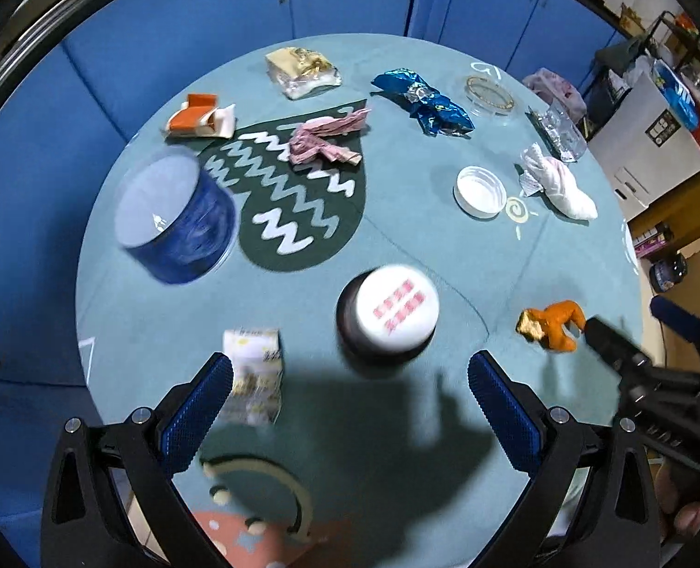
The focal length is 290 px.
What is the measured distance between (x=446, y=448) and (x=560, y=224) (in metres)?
0.20

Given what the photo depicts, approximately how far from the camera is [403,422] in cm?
14.7

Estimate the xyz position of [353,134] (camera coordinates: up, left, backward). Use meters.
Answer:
(0.118, -0.002, -0.204)

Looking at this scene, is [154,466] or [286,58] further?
[286,58]

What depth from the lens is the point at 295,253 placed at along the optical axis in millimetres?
174

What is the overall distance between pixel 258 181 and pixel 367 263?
0.326 feet

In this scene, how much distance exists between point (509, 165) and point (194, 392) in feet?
0.87

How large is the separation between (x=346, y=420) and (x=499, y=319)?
0.11 metres

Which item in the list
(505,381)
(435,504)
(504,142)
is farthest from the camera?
(504,142)

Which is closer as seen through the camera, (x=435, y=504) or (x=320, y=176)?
(x=435, y=504)

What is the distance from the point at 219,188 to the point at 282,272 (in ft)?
0.22

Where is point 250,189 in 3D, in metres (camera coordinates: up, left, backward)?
(0.067, 0.071, -0.187)

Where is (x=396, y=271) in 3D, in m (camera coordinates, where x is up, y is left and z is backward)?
(0.005, -0.016, -0.101)

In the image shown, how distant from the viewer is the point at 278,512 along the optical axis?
0.13 metres

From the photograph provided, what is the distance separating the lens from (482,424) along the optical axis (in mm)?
147

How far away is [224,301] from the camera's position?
0.16 meters

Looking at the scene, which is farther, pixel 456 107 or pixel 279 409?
pixel 456 107

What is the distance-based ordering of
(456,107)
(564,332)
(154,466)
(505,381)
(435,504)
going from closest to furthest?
(154,466)
(505,381)
(435,504)
(564,332)
(456,107)

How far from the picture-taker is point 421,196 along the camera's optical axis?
0.620ft

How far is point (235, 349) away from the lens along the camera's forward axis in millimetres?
141

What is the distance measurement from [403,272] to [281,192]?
12.3cm

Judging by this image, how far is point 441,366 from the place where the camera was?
157mm

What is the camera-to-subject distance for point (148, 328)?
0.16 meters
